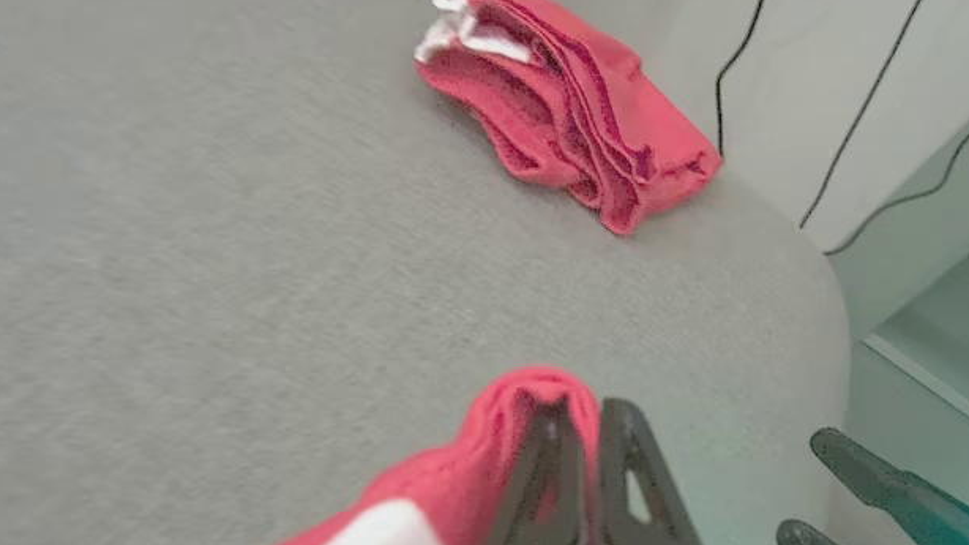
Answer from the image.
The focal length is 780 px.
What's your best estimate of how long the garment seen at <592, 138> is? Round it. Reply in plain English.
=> The span of the garment seen at <592, 138> along its longest direction is 0.17 m.
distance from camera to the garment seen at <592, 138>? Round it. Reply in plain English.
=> The scene depth at the garment seen at <592, 138> is 0.39 m.
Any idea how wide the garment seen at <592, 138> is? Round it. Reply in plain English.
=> The breadth of the garment seen at <592, 138> is about 0.09 m.
